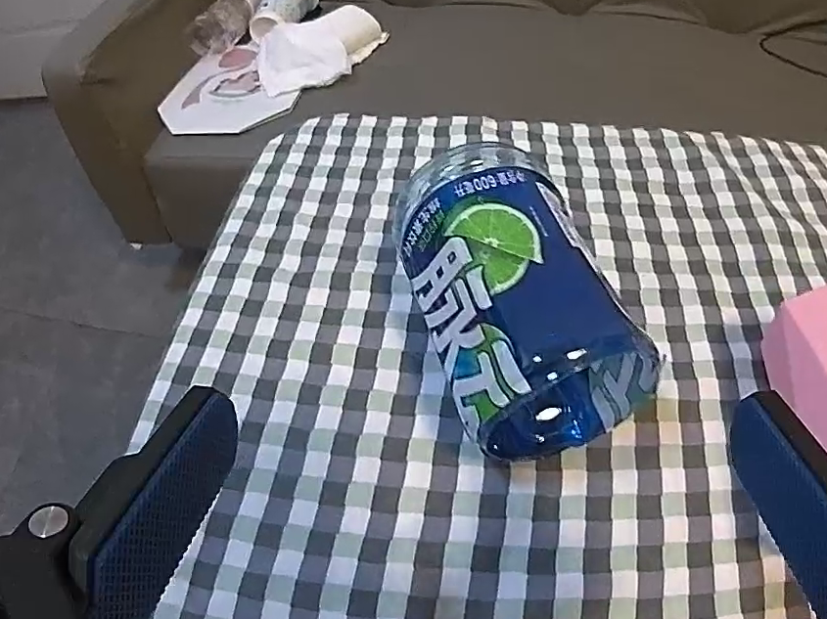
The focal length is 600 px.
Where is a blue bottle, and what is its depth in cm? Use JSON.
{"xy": [545, 363], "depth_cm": 16.8}
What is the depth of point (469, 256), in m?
0.200
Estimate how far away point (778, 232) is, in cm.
29.9
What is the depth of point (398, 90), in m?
0.795
